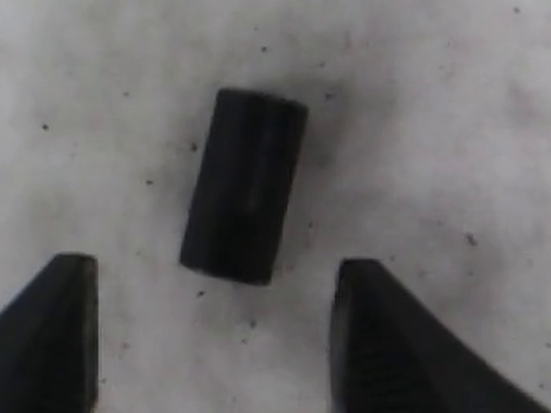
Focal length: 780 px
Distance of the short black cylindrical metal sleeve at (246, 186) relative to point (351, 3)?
About 42 mm.
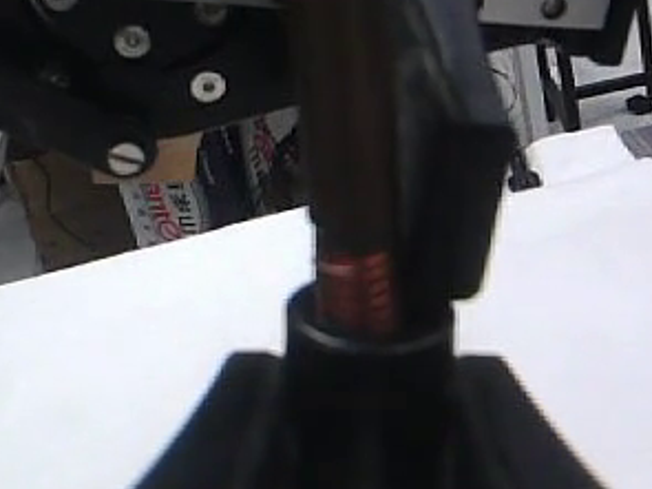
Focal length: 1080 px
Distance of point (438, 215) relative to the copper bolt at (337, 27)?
About 21 mm.
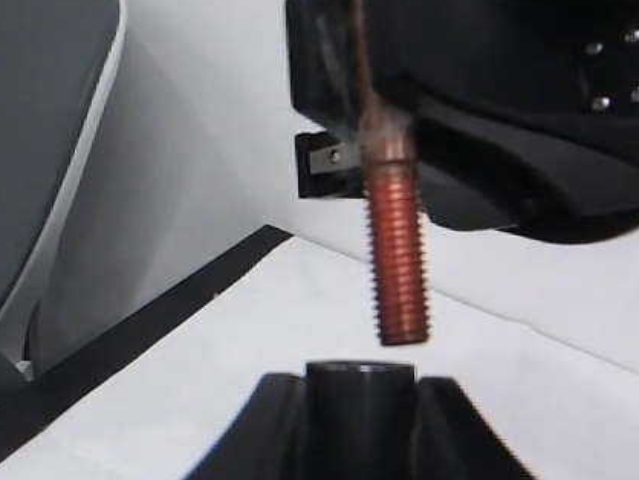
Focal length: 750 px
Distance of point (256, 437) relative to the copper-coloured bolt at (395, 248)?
About 38 mm.
